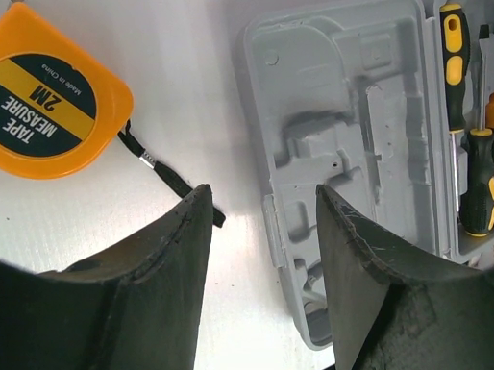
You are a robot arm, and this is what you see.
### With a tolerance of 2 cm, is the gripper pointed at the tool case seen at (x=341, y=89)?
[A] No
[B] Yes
A

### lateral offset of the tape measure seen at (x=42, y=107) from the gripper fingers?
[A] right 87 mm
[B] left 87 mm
B

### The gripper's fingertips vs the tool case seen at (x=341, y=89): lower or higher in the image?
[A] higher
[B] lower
B

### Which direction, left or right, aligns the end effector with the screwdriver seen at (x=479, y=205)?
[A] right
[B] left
A

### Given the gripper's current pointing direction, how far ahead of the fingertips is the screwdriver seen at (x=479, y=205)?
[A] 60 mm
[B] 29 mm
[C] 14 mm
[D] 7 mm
A

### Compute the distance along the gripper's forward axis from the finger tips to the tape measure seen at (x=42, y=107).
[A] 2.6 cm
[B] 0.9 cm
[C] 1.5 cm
A

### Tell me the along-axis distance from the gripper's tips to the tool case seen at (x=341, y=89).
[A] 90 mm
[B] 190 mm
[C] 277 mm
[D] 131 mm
A

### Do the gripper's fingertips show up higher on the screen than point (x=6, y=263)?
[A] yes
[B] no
A

